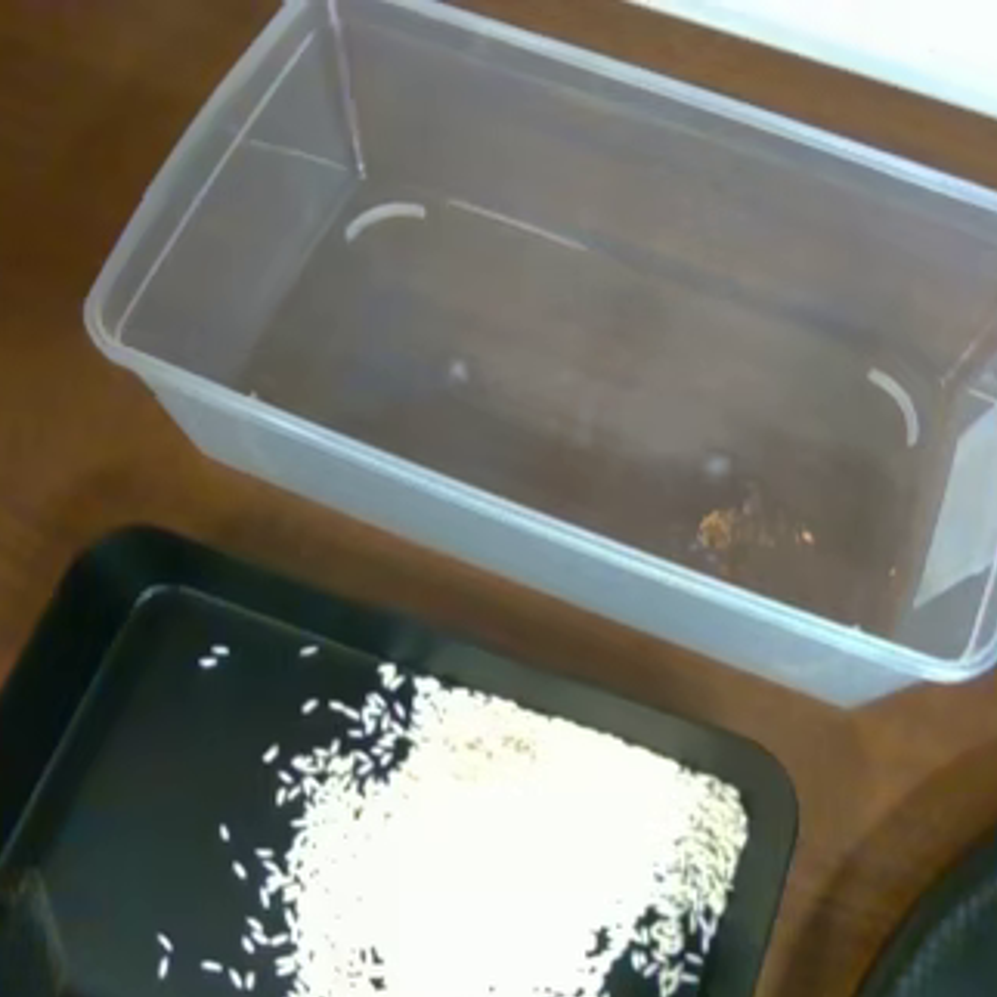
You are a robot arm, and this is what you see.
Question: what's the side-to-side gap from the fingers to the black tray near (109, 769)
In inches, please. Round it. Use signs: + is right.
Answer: -6

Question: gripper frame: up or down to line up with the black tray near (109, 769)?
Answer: down

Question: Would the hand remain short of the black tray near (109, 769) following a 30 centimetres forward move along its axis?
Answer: no

